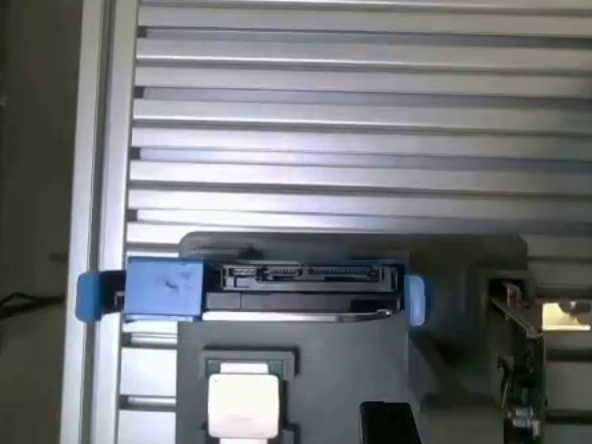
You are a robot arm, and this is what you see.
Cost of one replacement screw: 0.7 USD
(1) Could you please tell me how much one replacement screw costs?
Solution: One replacement screw costs 0.7 USD.
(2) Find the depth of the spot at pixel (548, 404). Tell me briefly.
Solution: That's 311 mm.
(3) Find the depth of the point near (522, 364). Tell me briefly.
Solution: Maybe 261 mm.
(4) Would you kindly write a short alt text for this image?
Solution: Computer parts, some with blue plastic pieces, rest on a dark fixture above a ridged metal surface.
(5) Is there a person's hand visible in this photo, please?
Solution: No, there isn't.
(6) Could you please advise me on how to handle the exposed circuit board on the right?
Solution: Please hold it gently by its edges and avoid touching the exposed components.
